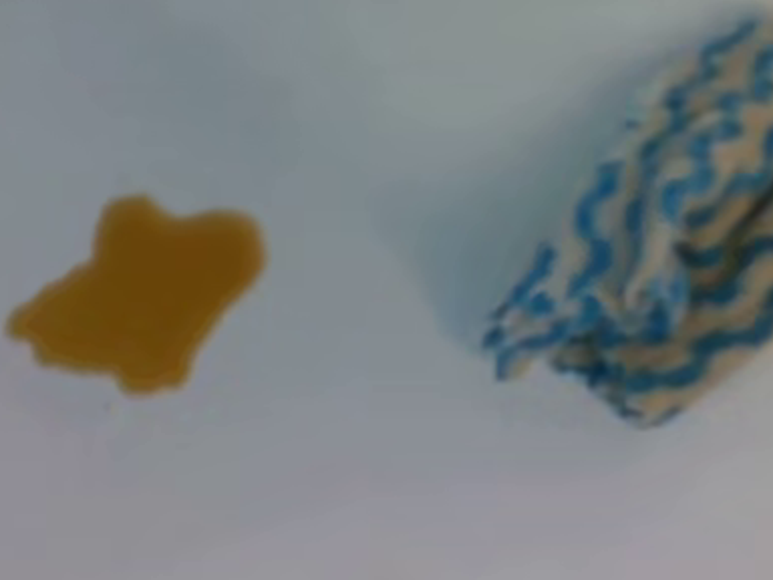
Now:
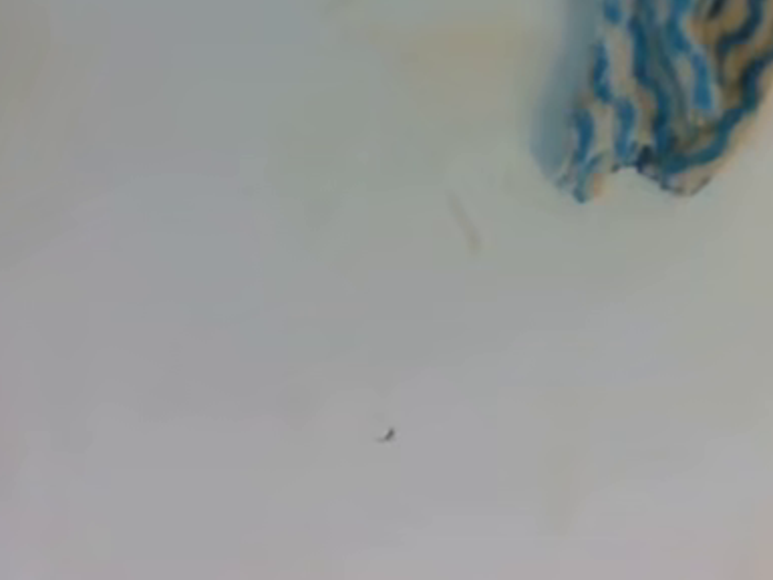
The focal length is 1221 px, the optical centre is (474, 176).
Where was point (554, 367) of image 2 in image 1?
[328, 542]
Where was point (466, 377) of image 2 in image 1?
[229, 574]
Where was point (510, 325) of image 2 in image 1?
[274, 501]
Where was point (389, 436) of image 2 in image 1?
out of view
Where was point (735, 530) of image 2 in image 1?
out of view
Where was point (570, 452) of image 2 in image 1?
out of view
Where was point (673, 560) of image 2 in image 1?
out of view
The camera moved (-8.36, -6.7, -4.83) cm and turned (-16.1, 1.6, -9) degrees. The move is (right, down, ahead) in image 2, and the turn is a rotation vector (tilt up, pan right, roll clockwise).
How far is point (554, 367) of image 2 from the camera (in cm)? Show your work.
Match in image 1: (328, 542)
Lens distortion: small
Without the rotation = (328, 542) rotated by (16.1, -1.6, 9) degrees = (273, 162)
Disparity in x = 273 - 554 = -281 px
Pixels from centre = 273 - 474 = -201 px
Depth = (focal length * move right - pixels from centre * move ahead) / disparity = (1221 * (-8.36) - (-201) * (-4.83)) / (-281) = (-10207.56 - 970.83) / (-281) = -11178.39 / (-281) = 39.8 cm
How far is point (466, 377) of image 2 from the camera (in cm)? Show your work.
Match in image 1: (229, 574)
Lens distortion: small
Without the rotation = (229, 574) rotated by (16.1, -1.6, 9) degrees = (174, 177)
Disparity in x = 174 - 466 = -292 px
Pixels from centre = 174 - 474 = -300 px
Depth = (focal length * move right - pixels from centre * move ahead) / disparity = (1221 * (-8.36) - (-300) * (-4.83)) / (-292) = (-10207.56 - 1449) / (-292) = -11656.56 / (-292) = 39.9 cm
